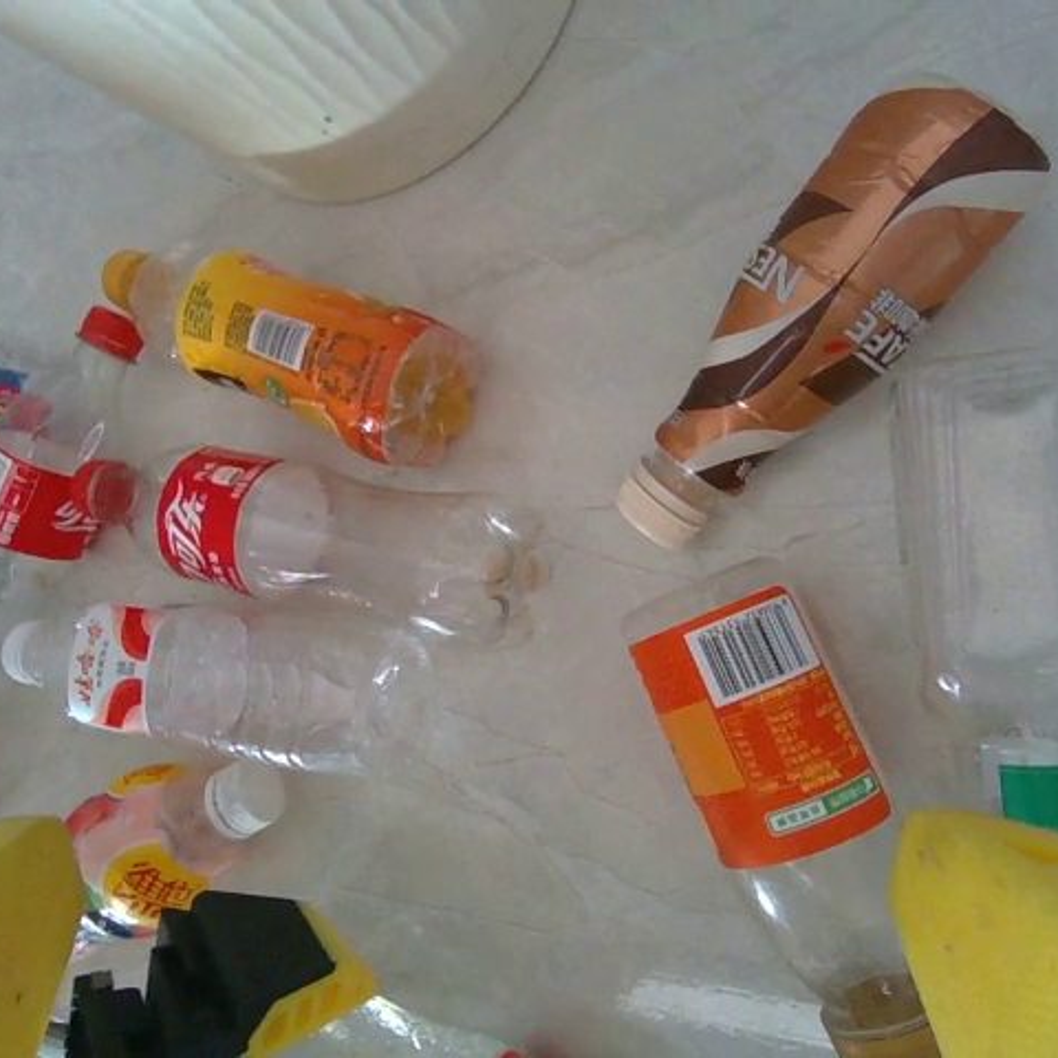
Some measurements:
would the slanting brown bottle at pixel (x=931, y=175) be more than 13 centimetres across no
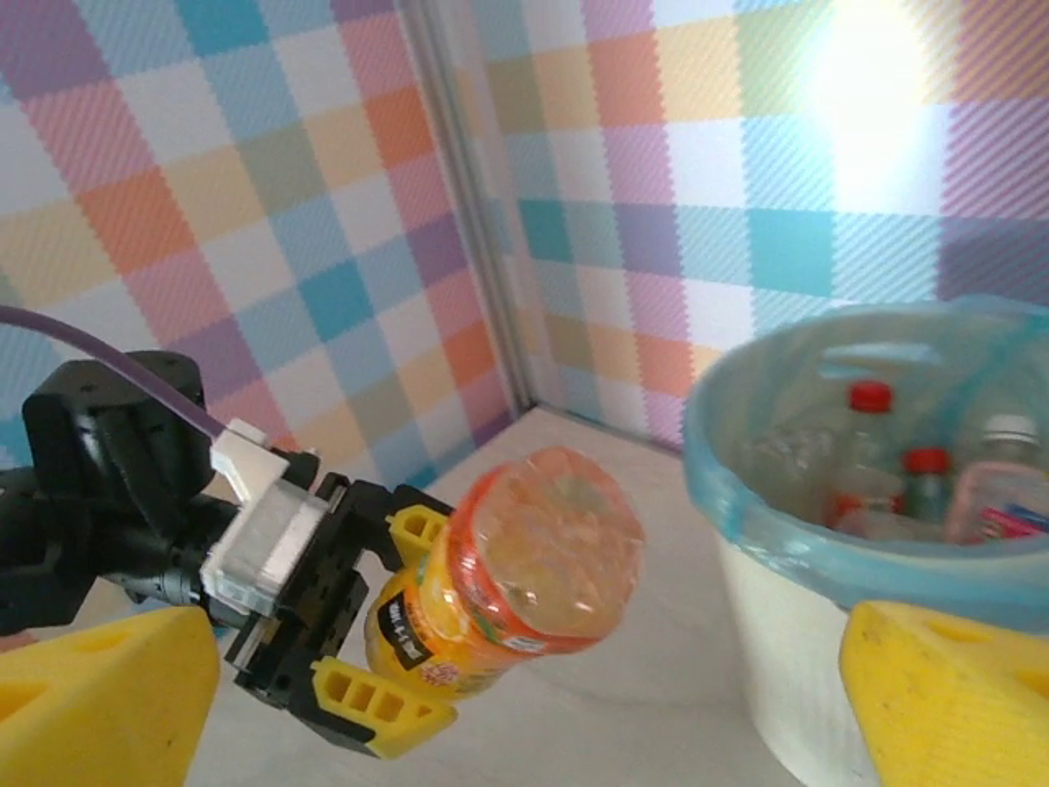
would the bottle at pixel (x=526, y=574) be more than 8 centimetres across no
